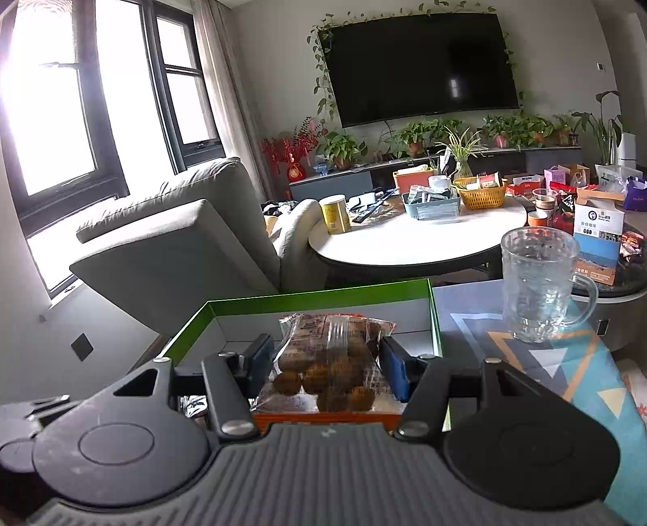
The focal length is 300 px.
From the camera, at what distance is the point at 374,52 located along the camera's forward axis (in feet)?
6.476

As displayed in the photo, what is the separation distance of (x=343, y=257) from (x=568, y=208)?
0.739 meters

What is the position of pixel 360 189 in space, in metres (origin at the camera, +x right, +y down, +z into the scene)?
(0.277, -0.648, 2.370)

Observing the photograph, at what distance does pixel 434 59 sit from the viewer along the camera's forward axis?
75.08 inches

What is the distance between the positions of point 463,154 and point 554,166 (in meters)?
1.690

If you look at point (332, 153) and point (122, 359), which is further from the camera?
point (332, 153)

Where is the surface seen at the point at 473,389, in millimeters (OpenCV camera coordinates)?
(45, 37, 79)

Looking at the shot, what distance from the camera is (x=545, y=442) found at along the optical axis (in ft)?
0.137

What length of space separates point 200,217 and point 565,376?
61.3 cm

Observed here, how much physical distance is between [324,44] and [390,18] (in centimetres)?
61.1

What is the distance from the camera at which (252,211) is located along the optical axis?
697 millimetres

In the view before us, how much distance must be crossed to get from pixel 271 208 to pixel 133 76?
1.323 meters

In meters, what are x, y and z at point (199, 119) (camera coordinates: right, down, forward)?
(-1.020, -1.212, 2.062)

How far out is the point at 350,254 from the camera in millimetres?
822

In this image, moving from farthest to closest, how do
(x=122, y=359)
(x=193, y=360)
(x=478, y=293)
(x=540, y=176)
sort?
(x=540, y=176) > (x=122, y=359) > (x=478, y=293) > (x=193, y=360)

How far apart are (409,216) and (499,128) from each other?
5.955 ft

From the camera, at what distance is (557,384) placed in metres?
0.199

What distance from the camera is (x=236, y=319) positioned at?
0.372 metres

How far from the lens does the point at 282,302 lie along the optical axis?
34.4 cm

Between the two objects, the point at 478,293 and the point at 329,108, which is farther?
the point at 329,108

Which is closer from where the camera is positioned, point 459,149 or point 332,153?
point 459,149

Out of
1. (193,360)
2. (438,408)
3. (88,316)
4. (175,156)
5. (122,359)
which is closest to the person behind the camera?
(438,408)

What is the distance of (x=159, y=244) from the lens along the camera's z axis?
0.568 metres
